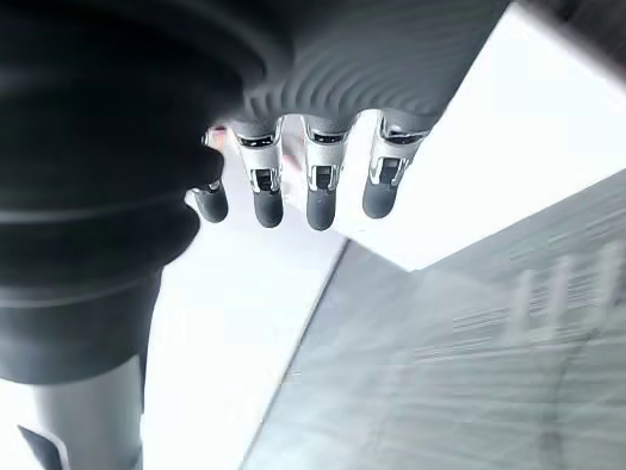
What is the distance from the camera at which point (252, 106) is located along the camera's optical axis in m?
0.078

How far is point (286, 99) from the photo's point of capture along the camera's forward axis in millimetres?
78

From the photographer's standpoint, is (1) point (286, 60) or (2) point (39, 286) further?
(1) point (286, 60)

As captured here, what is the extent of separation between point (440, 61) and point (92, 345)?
0.252ft

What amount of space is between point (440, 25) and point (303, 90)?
0.082 feet

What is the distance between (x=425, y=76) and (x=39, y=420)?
0.091m

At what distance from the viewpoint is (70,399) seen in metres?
0.055

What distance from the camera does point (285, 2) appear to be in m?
0.057

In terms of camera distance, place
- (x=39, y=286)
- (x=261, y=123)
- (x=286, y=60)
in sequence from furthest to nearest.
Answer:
(x=261, y=123) > (x=286, y=60) > (x=39, y=286)

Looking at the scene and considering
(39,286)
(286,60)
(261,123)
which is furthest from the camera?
(261,123)

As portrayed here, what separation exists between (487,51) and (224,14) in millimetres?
1011

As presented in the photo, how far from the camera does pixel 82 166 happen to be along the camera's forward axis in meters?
0.044

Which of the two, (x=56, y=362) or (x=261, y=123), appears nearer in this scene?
(x=56, y=362)

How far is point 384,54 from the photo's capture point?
2.78 inches

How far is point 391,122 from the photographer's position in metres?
0.101

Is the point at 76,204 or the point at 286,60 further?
the point at 286,60

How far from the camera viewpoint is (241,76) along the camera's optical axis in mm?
61

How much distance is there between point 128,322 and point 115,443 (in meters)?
0.028

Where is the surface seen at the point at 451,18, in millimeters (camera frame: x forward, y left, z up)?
(67, -22, 35)

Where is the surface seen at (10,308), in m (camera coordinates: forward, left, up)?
(0.045, 0.039, -0.009)

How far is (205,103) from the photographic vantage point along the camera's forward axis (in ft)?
0.184

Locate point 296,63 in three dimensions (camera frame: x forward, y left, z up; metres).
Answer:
(0.068, 0.003, 0.029)

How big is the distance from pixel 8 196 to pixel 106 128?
13 millimetres
